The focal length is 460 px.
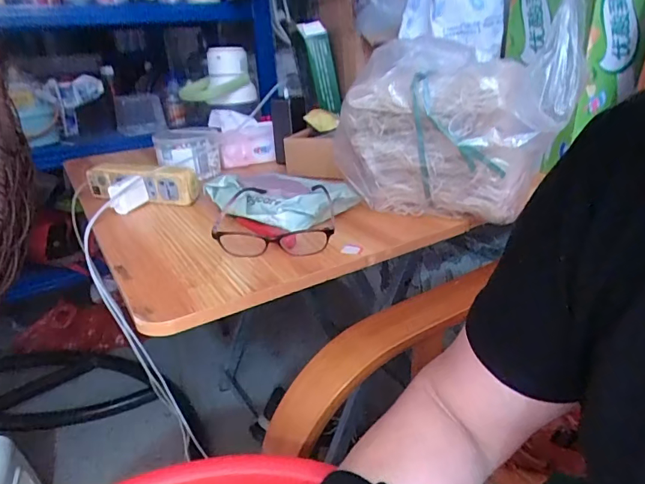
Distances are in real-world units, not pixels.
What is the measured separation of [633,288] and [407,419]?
0.654ft

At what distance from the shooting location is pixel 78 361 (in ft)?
4.66

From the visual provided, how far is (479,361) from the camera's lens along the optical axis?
13.12 inches

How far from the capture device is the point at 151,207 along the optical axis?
731 millimetres

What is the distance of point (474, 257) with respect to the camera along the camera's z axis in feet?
3.91

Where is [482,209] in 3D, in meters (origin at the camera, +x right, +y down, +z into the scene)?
(0.202, -0.041, 0.578)

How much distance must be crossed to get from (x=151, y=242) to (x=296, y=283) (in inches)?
9.22

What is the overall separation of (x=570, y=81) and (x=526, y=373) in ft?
1.30

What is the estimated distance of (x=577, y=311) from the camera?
258 millimetres

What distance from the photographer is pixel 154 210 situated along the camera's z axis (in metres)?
0.72

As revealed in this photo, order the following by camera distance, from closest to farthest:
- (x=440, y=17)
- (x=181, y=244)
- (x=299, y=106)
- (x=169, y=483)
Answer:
(x=169, y=483) → (x=181, y=244) → (x=440, y=17) → (x=299, y=106)

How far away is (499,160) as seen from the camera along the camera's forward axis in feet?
1.80

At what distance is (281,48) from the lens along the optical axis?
1679 millimetres

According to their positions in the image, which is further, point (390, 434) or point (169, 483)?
point (169, 483)

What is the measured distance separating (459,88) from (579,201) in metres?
0.32

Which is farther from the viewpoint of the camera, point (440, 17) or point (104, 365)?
point (104, 365)

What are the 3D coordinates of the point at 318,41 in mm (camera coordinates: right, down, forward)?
(-8, -400, 914)

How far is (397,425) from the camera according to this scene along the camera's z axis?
358 mm

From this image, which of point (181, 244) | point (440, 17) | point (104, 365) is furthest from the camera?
point (104, 365)

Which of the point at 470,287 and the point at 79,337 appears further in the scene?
the point at 79,337

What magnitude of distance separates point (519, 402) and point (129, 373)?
1.34m

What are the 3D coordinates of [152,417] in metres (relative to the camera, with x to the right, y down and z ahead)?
(-0.442, 0.456, 1.193)

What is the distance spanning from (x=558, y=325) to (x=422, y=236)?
11.84 inches
